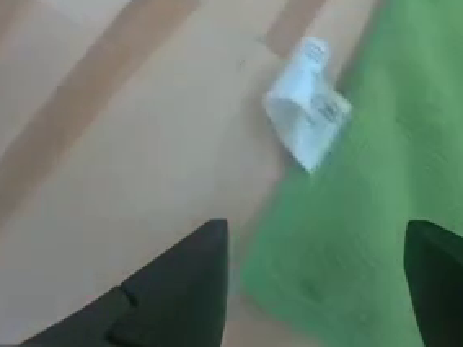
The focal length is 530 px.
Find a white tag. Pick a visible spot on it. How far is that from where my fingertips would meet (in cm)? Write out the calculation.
Where the fingertips would meet: at (319, 236), depth: about 10.9 cm
White tag: at (307, 109), depth: about 14.6 cm
Forward = object depth - fingertip depth = 14.6 - 10.9 = 3.7 cm
Right of the fingertips: about 0.0 cm
Down from the fingertips: about -2.9 cm
Distance = sqrt(forward^2 + right^2 + down^2) = sqrt(3.7^2 + 0.0^2 + (-2.9)^2) = 4.7 cm
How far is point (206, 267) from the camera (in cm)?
8.2
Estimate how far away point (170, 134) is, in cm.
13.7
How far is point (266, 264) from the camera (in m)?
0.136
